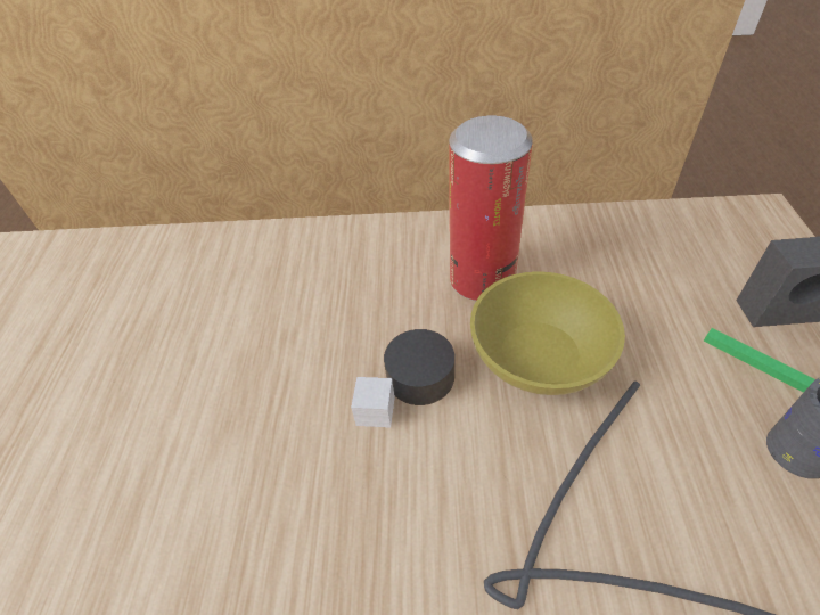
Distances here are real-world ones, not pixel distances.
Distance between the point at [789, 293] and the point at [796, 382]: 7 centimetres
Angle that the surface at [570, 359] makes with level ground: 0°
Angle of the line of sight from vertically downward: 42°
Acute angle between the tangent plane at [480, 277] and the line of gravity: 0°
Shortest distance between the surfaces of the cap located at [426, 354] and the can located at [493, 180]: 5 centimetres
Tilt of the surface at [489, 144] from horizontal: 0°
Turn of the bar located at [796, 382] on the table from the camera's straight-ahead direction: 43°
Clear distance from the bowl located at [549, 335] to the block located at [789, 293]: 11 centimetres
